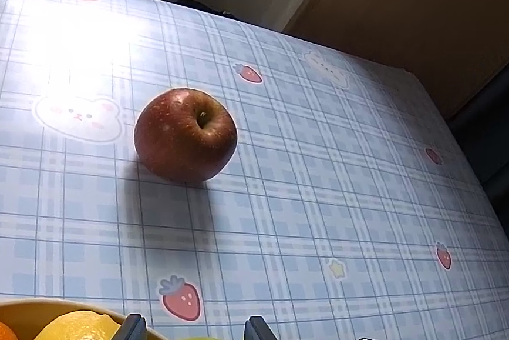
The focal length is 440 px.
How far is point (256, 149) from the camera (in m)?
0.36
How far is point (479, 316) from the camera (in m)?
0.38
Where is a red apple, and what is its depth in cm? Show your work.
Pixel: (185, 135)
Edges: (150, 102), (219, 171)
Span in the image = √((219 − 150)² + (171 − 102)²) = 98 px
Physical span ≈ 6.2 cm
Distance = focal length × physical span ÷ span in the image = 440 × 6.2 ÷ 98 = 27.8 cm
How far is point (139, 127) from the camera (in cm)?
27.5
